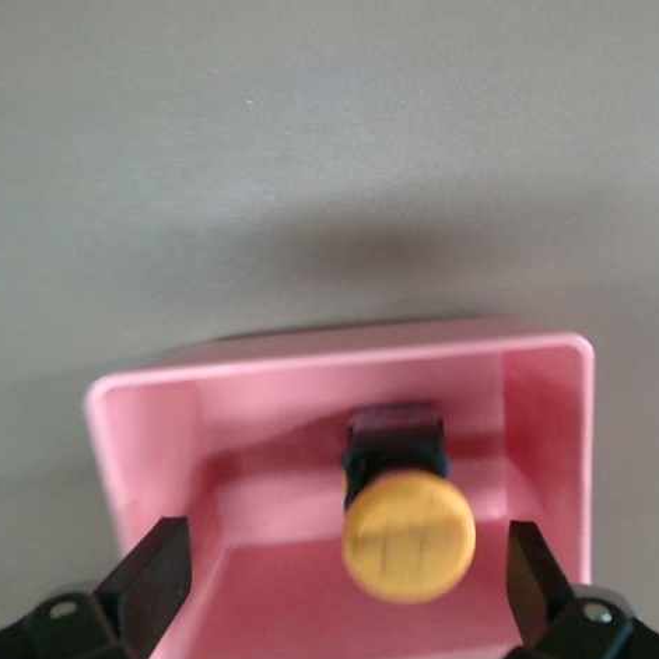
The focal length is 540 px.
<question>In the gripper's own frame, what is the left/right and up/down move toward the pink box at (223,437) in inches? Tell me briefly.</question>
<answer>Move 2.3 inches left and 0.4 inches up.</answer>
<question>In the gripper's own frame, what is the left/right and up/down move toward the yellow button at (409,530) in inches? Tell me briefly.</question>
<answer>Move 0.6 inches right and 0.2 inches up.</answer>
<question>how far forward along the tool axis is the pink box at (223,437) relative to the finger tips
Give it in inches. Tell me briefly.</question>
<answer>I'd say 2.6 inches.</answer>
